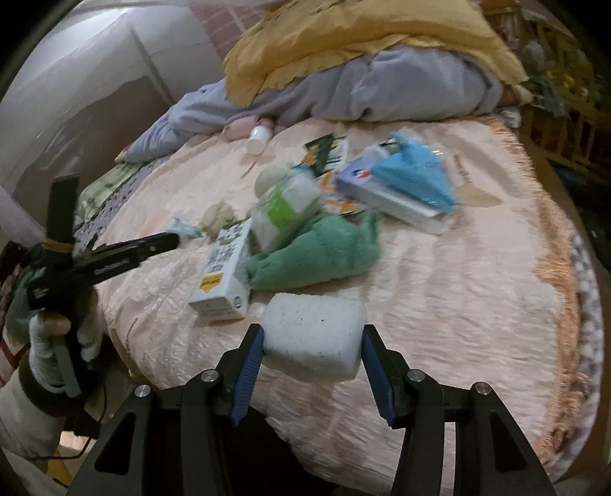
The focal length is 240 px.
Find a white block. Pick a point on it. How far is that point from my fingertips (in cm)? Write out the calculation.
Where the fingertips would meet: at (309, 335), depth ≈ 12.9 cm
White block: at (312, 334), depth ≈ 10.8 cm
Ahead = object depth - fingertip depth = 10.8 - 12.9 = -2.1 cm
Right of the fingertips ≈ 0.1 cm
Down from the fingertips ≈ -0.6 cm
Straight-line distance = √(ahead² + right² + down²) = √((-2.1)² + 0.1² + (-0.6)²) = 2.2 cm
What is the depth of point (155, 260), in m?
0.346
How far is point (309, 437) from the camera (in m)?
0.132
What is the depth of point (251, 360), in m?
0.093
